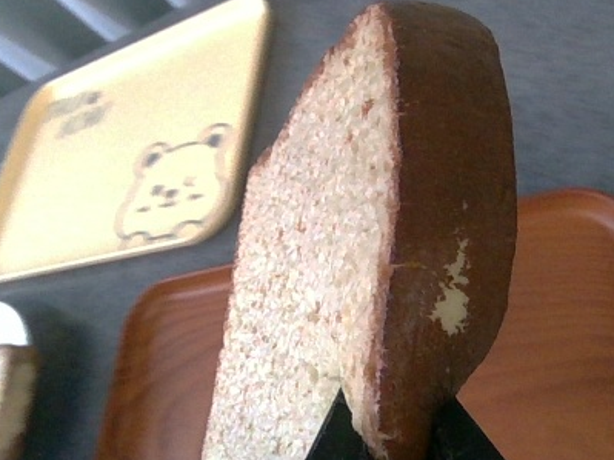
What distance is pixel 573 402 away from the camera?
0.763ft

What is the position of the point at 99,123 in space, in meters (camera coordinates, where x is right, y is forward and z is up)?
(-0.186, 0.567, 0.095)

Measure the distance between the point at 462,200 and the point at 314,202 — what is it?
0.05m

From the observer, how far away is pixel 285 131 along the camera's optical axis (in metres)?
0.17

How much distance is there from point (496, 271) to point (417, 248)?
13mm

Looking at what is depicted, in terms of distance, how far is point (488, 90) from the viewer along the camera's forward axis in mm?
93

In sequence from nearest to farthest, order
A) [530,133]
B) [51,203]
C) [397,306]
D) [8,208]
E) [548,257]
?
[397,306] < [548,257] < [530,133] < [51,203] < [8,208]

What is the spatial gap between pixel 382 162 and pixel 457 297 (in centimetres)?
2.2

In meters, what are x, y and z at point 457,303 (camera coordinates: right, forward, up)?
(0.020, 0.081, -0.010)

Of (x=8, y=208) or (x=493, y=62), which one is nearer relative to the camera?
(x=493, y=62)

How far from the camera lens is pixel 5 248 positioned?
0.56 m

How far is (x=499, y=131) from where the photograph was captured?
0.09 meters

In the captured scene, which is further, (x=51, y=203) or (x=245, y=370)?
(x=51, y=203)

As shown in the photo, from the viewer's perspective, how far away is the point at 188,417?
345mm

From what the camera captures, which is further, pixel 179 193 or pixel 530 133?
pixel 179 193

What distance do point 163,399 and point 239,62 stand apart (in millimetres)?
262

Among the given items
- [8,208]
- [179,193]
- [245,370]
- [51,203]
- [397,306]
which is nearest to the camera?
[397,306]

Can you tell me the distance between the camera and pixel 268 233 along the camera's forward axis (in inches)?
6.73

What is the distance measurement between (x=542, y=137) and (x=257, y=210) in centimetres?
17.6

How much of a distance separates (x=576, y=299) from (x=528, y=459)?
0.227ft

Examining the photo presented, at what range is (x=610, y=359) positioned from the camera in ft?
0.76

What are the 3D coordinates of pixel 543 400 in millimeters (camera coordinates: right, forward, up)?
(96, 239, -69)

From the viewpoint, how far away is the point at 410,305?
7.8 cm
